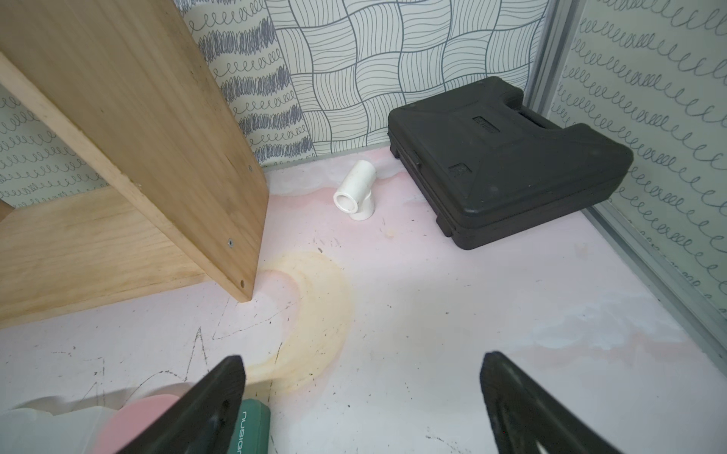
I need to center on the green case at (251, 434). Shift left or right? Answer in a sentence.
In this image, the green case at (251, 434) sits on the gripper's left.
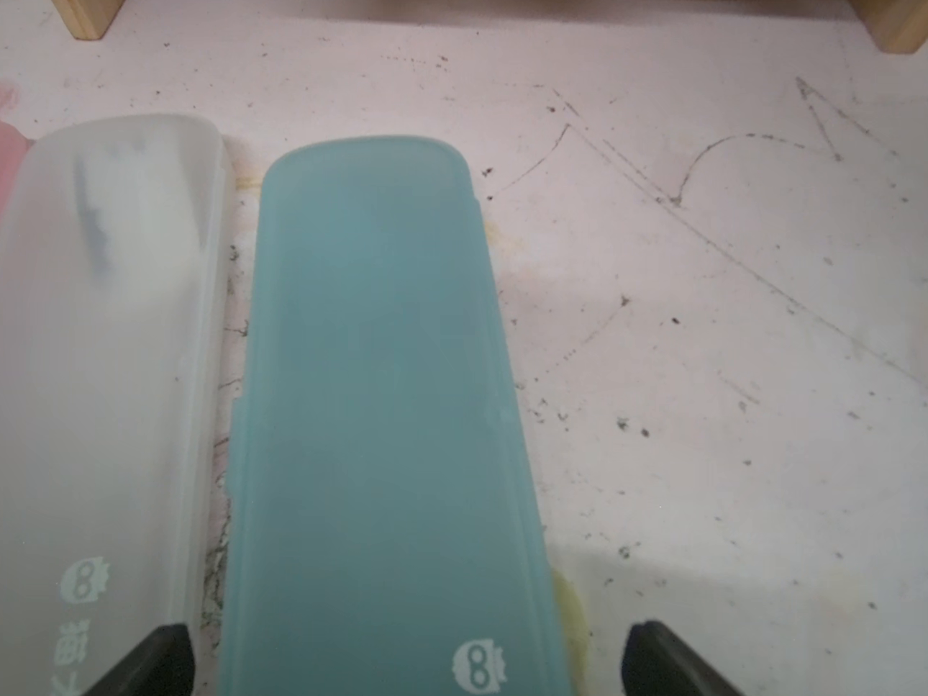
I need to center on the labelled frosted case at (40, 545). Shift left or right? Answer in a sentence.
In this image, the labelled frosted case at (40, 545) sits on the gripper's left.
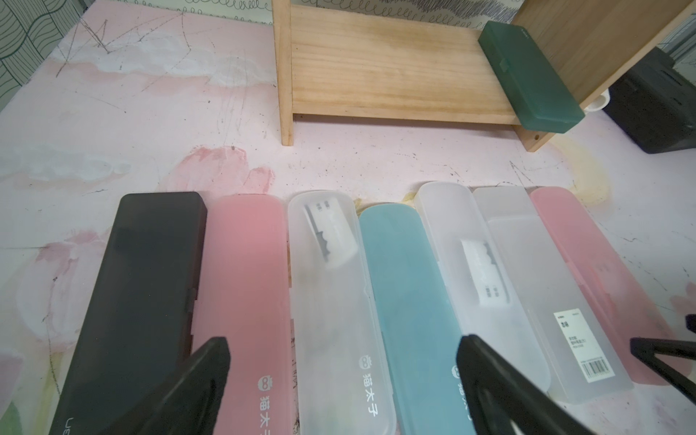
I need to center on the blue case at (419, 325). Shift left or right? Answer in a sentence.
In this image, the blue case at (419, 325) sits on the gripper's right.
